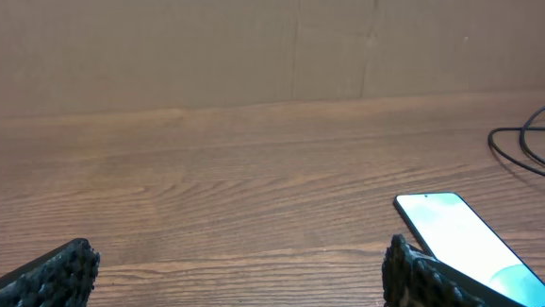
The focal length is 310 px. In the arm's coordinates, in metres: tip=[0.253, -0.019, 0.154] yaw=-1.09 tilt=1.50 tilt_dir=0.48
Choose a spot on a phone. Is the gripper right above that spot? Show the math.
Phone: pixel (455, 237)
Spot straight below the gripper: below the picture
Offset right in the picture ≈ 0.209 m
Offset up in the picture ≈ 0.150 m
Picture right, in the arm's axes = (cos(yaw), sin(yaw)) = (cos(-1.09), sin(-1.09)) = (0.462, -0.887)
Picture up, in the arm's axes = (-sin(yaw), cos(yaw)) = (0.887, 0.462)
Move = offset right * picture right + offset up * picture up = 0.209 * (0.462, -0.887) + 0.150 * (0.887, 0.462) = (0.230, -0.116) m
New position = tip + move = (0.253, -0.019) + (0.230, -0.116) = (0.483, -0.135) m
Length of the move = sqrt(0.230^2 + (-0.116)^2) = 0.258 m
Lined up (within 0.02 m)? 0.258 >= 0.02, so no
